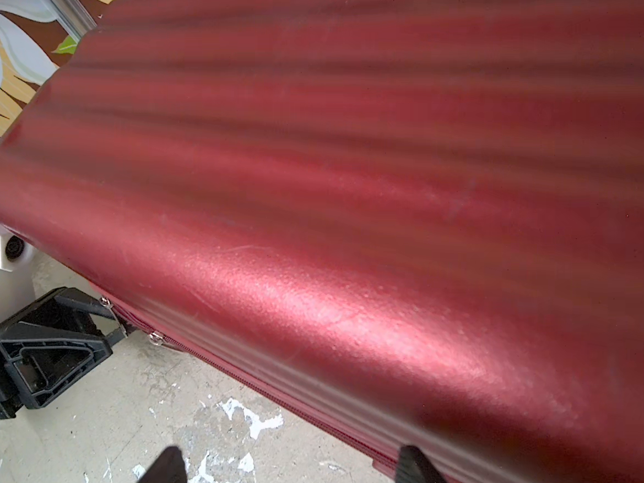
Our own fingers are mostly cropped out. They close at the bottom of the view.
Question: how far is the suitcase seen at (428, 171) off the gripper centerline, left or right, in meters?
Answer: right by 0.036 m

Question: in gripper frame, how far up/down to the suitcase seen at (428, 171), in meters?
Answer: up by 0.063 m

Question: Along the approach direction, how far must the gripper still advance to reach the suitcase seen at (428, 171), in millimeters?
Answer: approx. 34 mm

